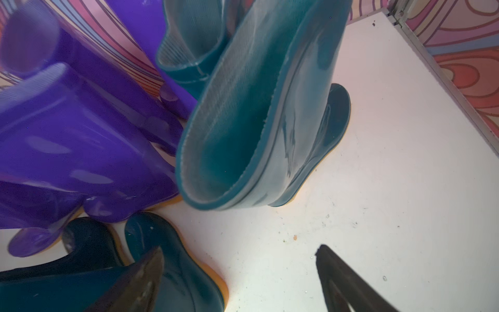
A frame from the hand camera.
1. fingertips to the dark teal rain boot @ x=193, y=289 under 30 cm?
Yes.
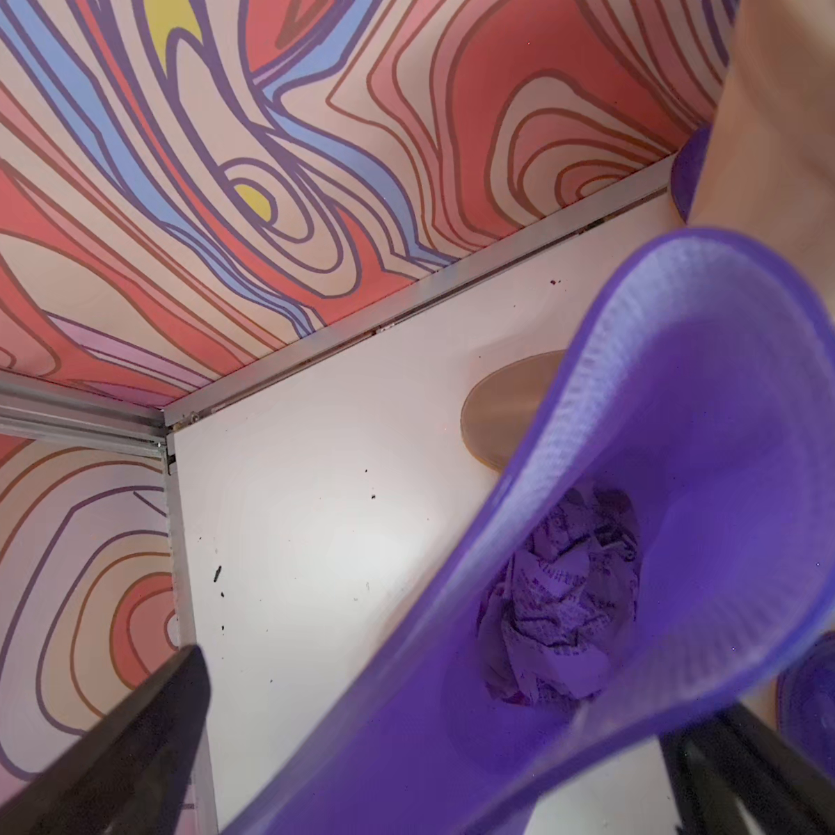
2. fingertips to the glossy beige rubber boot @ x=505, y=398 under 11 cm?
No.
